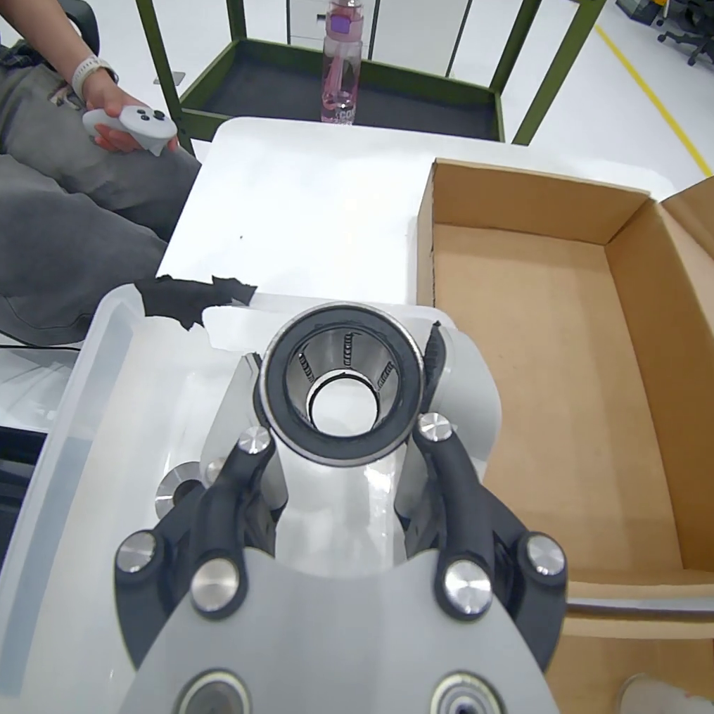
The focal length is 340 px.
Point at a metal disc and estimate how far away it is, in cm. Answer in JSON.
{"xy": [171, 486], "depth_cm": 18.7}
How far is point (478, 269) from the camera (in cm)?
32.5
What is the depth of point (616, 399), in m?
0.28
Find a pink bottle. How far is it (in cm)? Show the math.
Position in the image: (338, 61)
Opposite edges: (323, 59), (361, 61)
Size in the image = √((361 − 323)² + (61 − 59)²) = 38 px
True size ≈ 7.3 cm
Depth = focal length × true size / size in the image = 340 × 7.3 / 38 = 65.3 cm
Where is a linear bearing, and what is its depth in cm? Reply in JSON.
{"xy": [340, 391], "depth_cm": 26.8}
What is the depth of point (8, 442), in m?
0.48
